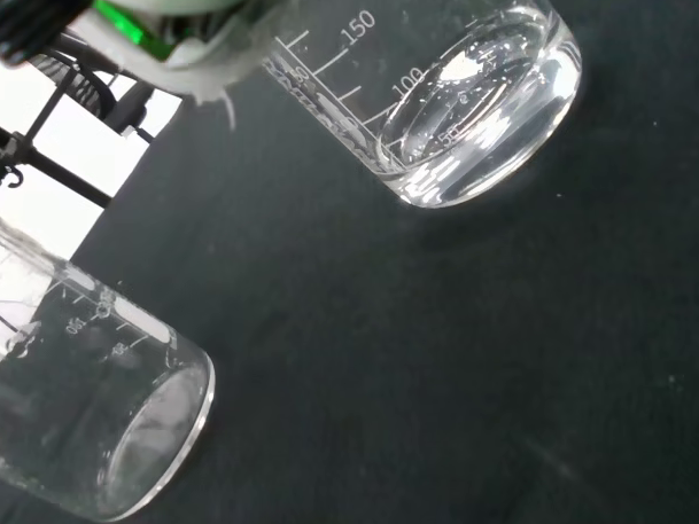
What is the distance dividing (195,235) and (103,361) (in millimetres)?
150

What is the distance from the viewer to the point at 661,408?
111mm

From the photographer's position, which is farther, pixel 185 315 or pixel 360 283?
pixel 185 315

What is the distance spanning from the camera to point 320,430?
0.173 m

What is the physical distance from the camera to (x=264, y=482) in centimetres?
17.7

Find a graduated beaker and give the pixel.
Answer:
(468, 117)

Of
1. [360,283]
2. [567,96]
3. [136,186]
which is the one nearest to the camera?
[567,96]

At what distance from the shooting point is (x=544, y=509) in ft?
0.379

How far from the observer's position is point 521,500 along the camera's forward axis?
120mm

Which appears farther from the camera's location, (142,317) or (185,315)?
(185,315)

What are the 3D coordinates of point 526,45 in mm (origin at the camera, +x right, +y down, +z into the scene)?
(43, -52, 170)

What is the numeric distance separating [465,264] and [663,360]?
0.062 metres

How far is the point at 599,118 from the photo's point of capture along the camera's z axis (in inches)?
6.66

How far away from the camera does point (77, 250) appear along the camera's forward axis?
544 mm

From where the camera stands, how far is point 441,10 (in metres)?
0.159

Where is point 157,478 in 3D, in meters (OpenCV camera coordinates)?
(-0.057, 0.064, 0.209)

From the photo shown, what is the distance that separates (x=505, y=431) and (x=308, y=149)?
0.200 meters

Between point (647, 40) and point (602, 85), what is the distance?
1.5cm
